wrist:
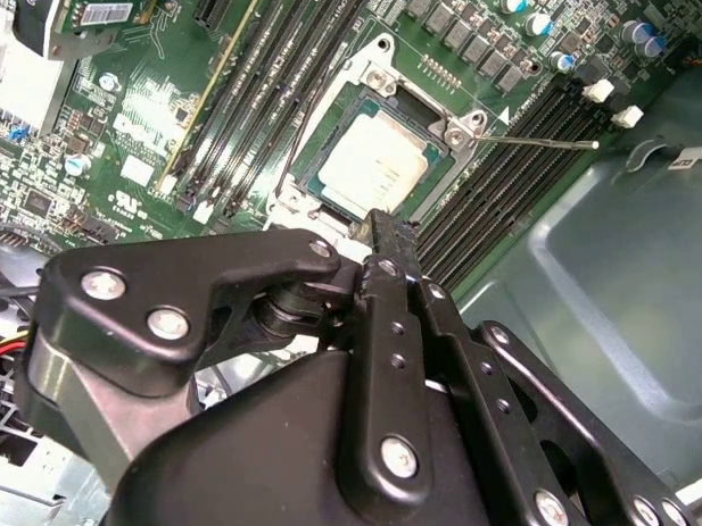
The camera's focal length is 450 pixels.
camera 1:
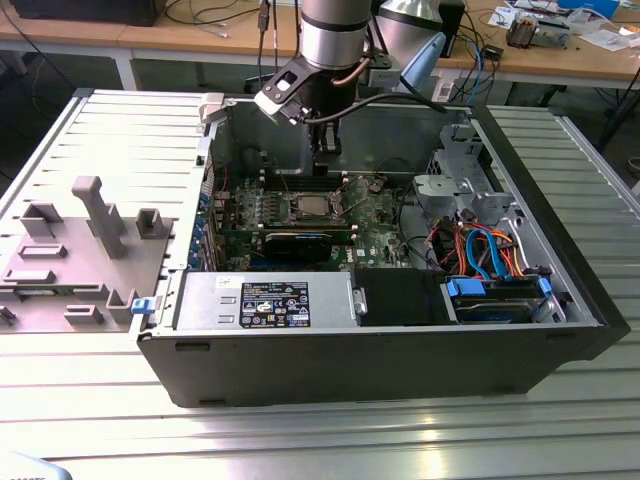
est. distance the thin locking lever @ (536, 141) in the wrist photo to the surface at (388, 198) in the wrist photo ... 75 millimeters.
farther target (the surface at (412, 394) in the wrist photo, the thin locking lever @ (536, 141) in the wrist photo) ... The thin locking lever @ (536, 141) in the wrist photo.
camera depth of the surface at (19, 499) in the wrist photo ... 224 millimeters.
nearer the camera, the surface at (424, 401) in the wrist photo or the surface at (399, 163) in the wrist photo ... The surface at (424, 401) in the wrist photo.
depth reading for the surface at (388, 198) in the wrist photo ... 224 millimeters.
